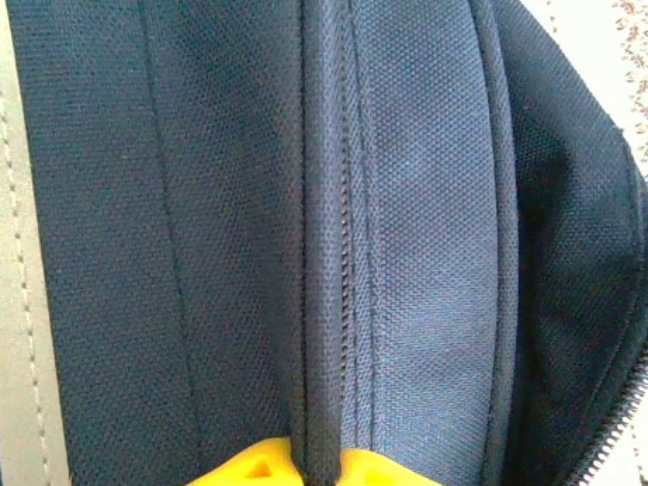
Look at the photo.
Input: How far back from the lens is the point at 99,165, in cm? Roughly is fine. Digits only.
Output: 11
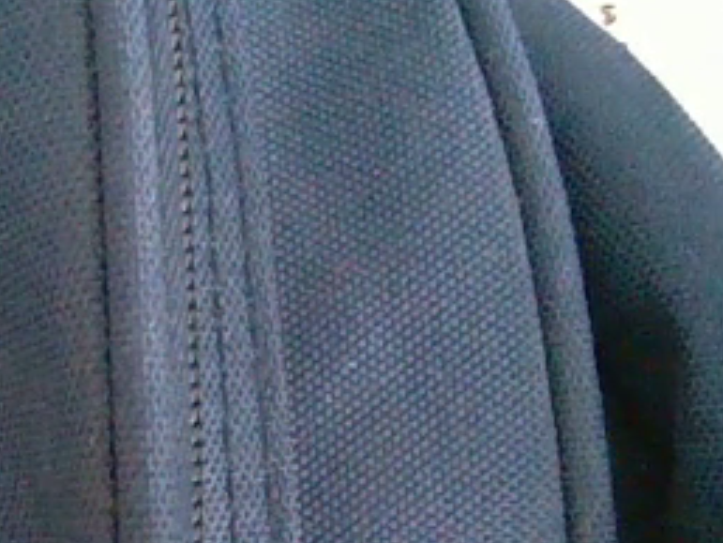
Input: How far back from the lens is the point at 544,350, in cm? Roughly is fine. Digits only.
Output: 12
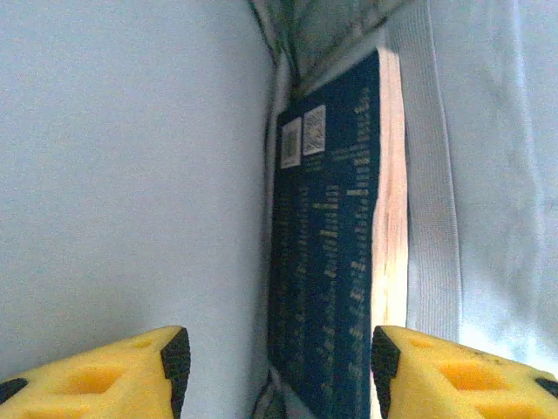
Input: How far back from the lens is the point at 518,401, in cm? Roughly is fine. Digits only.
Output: 6
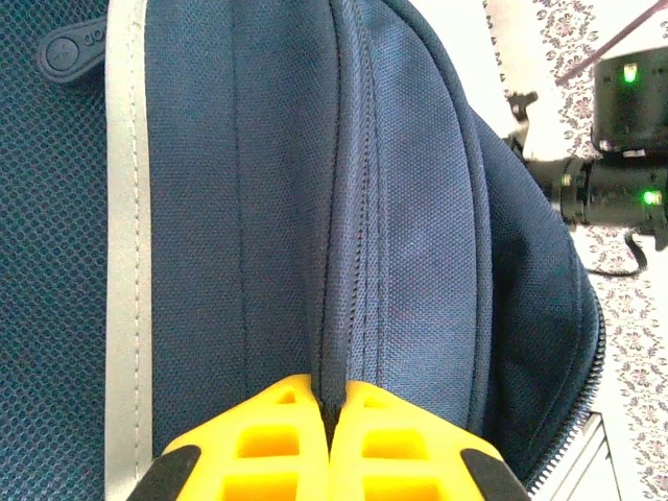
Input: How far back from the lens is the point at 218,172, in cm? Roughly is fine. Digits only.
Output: 11
